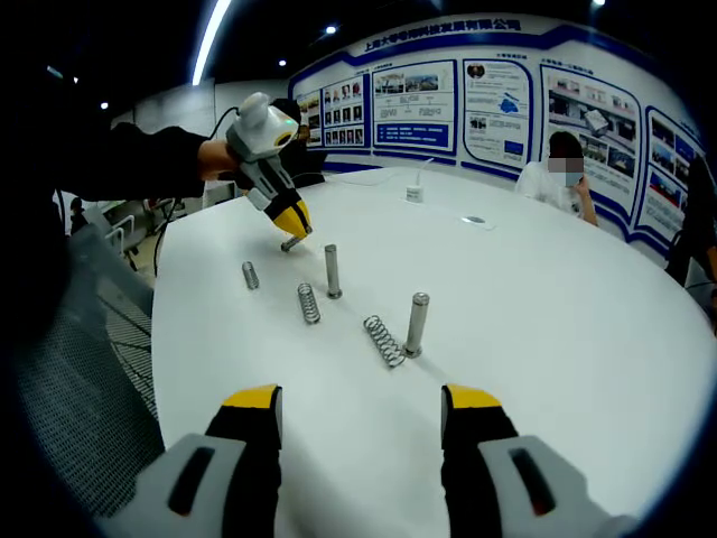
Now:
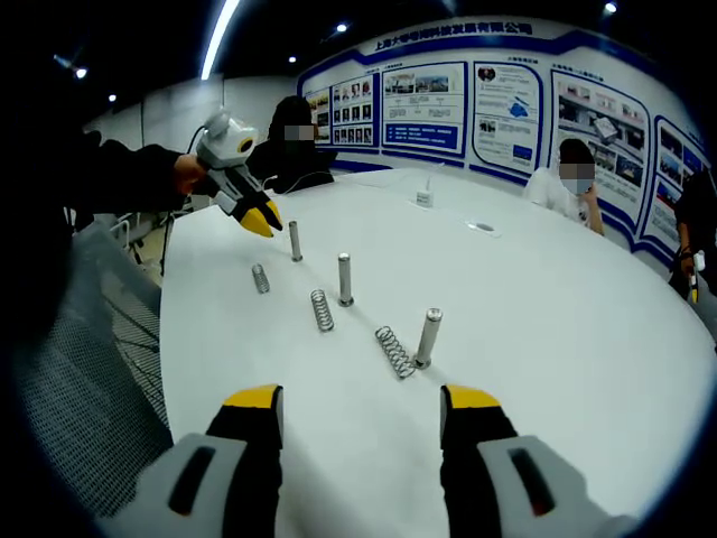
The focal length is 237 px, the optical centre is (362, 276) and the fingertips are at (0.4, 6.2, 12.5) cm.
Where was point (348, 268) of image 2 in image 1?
[335, 259]
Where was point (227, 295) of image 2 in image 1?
[218, 292]
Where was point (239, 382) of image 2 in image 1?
[234, 381]
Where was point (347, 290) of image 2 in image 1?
[335, 283]
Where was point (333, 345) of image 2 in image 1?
[322, 338]
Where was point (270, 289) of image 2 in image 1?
[259, 285]
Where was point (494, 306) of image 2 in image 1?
[486, 295]
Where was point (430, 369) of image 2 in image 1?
[421, 358]
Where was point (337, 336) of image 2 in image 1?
[325, 328]
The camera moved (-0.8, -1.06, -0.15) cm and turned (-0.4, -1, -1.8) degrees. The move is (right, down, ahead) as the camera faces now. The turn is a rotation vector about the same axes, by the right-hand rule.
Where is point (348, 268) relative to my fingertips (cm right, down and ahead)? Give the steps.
Same point in image 1: (335, 259)
Lens distortion: small
With the camera's turn undone = (335, 259) rotated by (0.4, 1, 1.8) degrees = (340, 257)
Shift in y = 257 - 268 = -11 px
Pixels from centre = 257 - 276 = -19 px
Depth = (focal length * move down - pixels from centre * move ahead) / shift = (237 * (-1.06) - (-19) * (-0.15)) / (-11) = (-251.22 - 2.85) / (-11) = -254.07 / (-11) = 23.1 cm
Right of the camera = (x - centre x) * depth / focal length = (348 - 362) * 23.1 / 237 = -1.4 cm
Down from the camera = (y - centre y) * depth / focal length = (268 - 276) * 23.1 / 237 = -0.8 cm
Offset = (right, down, depth) - fingertips = (-1.4, -0.8, 23.1) - (0.4, 6.2, 12.5) = (-1.8, -7.0, 10.6) cm
Would closing now pinch that exact spot? no
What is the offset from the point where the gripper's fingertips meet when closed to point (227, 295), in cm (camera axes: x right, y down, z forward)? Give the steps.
Same point in image 1: (218, 292)
Lens distortion: too large to triangulate
Depth: about 26.4 cm
Right of the camera: about -17.0 cm
Down from the camera: about 2.3 cm
Offset = (right, down, depth) - fingertips = (-17.0, 2.3, 26.4) - (0.4, 6.2, 12.5) = (-17.4, -3.9, 13.9) cm
Would closing now pinch that exact spot? no
